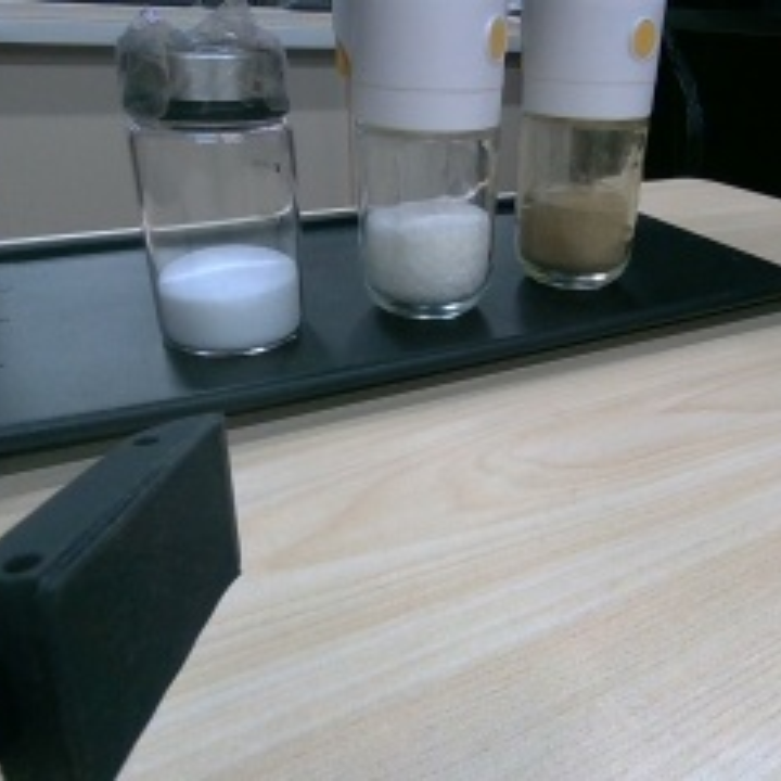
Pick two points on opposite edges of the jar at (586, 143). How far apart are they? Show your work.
Physical size ~ 5.7 cm
Edges: (523, 141), (646, 146)
Apparent size = sqrt((646 - 523)**2 + (146 - 141)**2) = 123 px
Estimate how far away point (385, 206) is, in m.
0.285
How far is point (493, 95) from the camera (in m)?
0.272
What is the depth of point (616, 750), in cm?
14.5
